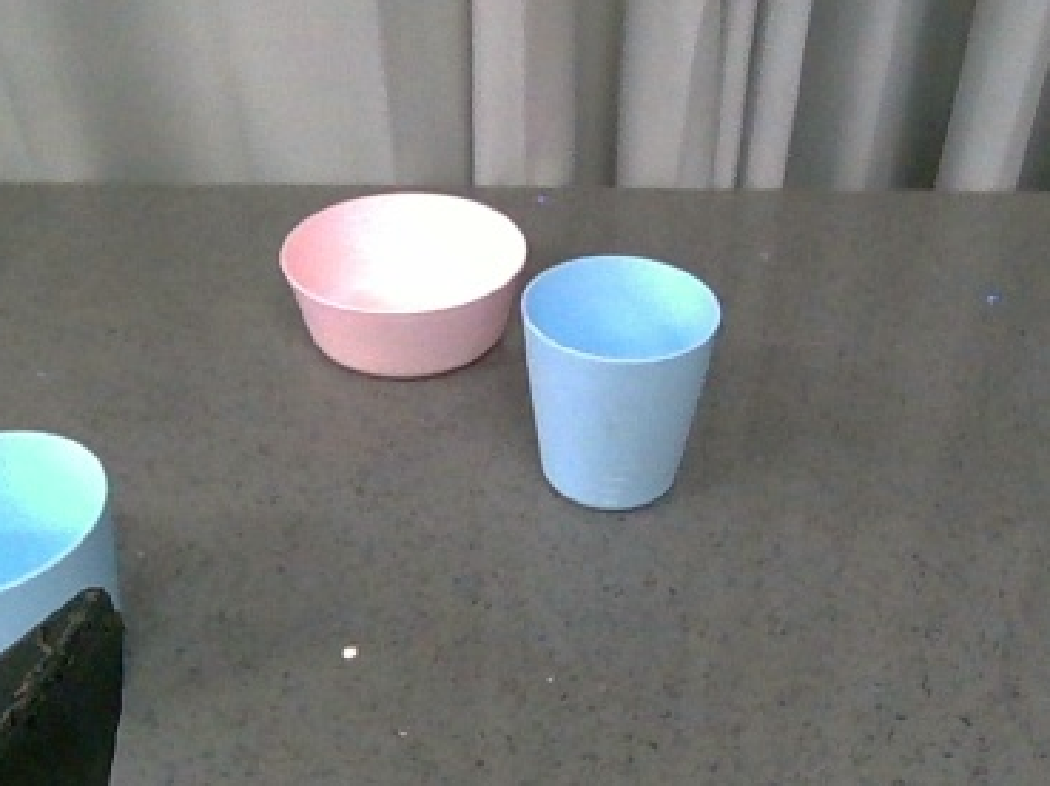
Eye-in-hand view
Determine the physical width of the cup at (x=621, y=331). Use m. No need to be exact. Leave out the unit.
0.07

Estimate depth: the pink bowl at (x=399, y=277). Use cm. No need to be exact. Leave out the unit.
62

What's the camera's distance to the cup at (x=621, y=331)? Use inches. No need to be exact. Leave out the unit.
19

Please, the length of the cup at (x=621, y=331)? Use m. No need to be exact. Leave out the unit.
0.11

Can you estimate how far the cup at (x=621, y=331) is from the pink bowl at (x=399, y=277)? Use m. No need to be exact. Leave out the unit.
0.17

